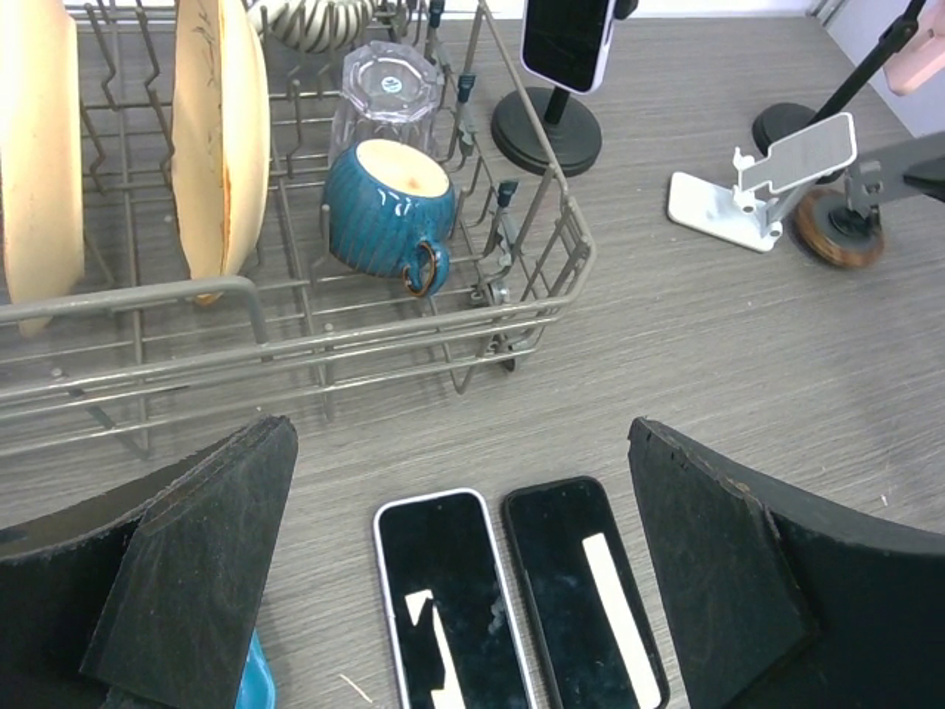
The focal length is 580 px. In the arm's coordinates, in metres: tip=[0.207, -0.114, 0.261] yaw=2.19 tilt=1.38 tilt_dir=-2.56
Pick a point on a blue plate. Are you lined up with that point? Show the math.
Blue plate: pixel (257, 687)
Spot straight below the gripper: (392, 571)
Offset right in the picture ≈ -0.069 m
Offset up in the picture ≈ -0.062 m
Picture right, in the arm's axes = (cos(yaw), sin(yaw)) = (cos(2.19), sin(2.19)) = (-0.580, 0.814)
Picture up, in the arm's axes = (-sin(yaw), cos(yaw)) = (-0.814, -0.580)
Move = offset right × picture right + offset up × picture up = -0.069 × (-0.580, 0.814) + (-0.062) × (-0.814, -0.580) = (0.090, -0.020) m
Goal = tip + move = (0.207, -0.114) + (0.090, -0.020) = (0.297, -0.134) m
Length of the move = √(0.090² + (-0.020)²) = 0.092 m
Lined up (within 0.02 m)? 0.092 ≥ 0.02, so no
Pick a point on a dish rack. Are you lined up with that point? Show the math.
Dish rack: pixel (86, 387)
Spot straight below the gripper: (392, 571)
Offset right in the picture ≈ -0.137 m
Offset up in the picture ≈ 0.046 m
Picture right, in the arm's axes = (cos(yaw), sin(yaw)) = (cos(2.19), sin(2.19)) = (-0.580, 0.814)
Picture up, in the arm's axes = (-sin(yaw), cos(yaw)) = (-0.814, -0.580)
Move = offset right × picture right + offset up × picture up = -0.137 × (-0.580, 0.814) + 0.046 × (-0.814, -0.580) = (0.042, -0.138) m
Goal = tip + move = (0.207, -0.114) + (0.042, -0.138) = (0.249, -0.252) m
Length of the move = √(0.042² + (-0.138)²) = 0.144 m
Lined up (within 0.02 m)? 0.144 ≥ 0.02, so no
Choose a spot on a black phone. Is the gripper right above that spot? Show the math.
Black phone: pixel (598, 653)
Spot straight below the gripper: (392, 571)
Offset right in the picture ≈ 0.130 m
Offset up in the picture ≈ -0.046 m
Picture right, in the arm's axes = (cos(yaw), sin(yaw)) = (cos(2.19), sin(2.19)) = (-0.580, 0.814)
Picture up, in the arm's axes = (-sin(yaw), cos(yaw)) = (-0.814, -0.580)
Move = offset right × picture right + offset up × picture up = 0.130 × (-0.580, 0.814) + (-0.046) × (-0.814, -0.580) = (-0.038, 0.133) m
Goal = tip + move = (0.207, -0.114) + (-0.038, 0.133) = (0.169, 0.019) m
Length of the move = √((-0.038)² + 0.133²) = 0.138 m
Lined up (within 0.02 m)? 0.138 ≥ 0.02, so no
